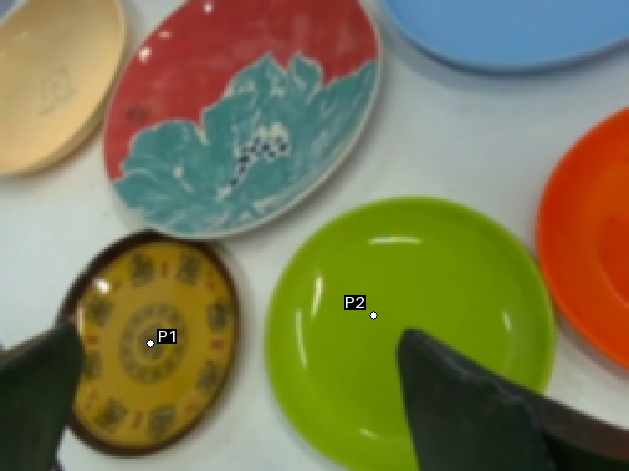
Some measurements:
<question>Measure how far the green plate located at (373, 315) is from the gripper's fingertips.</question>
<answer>172 millimetres</answer>
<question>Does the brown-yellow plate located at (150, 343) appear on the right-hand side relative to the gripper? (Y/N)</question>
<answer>N</answer>
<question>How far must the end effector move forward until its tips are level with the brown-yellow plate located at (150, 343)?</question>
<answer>118 millimetres</answer>
